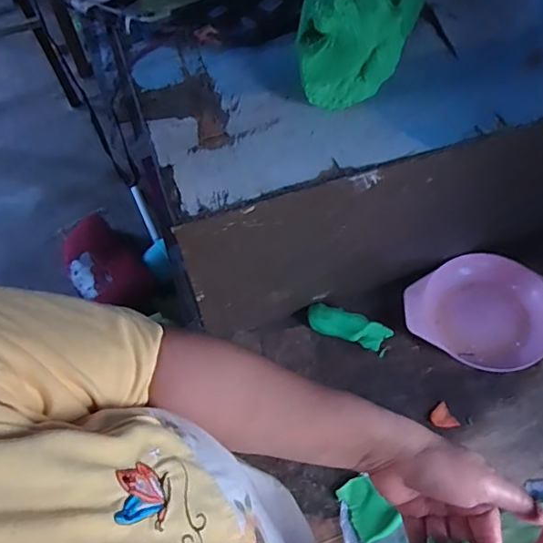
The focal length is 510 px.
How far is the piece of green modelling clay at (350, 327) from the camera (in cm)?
60.7
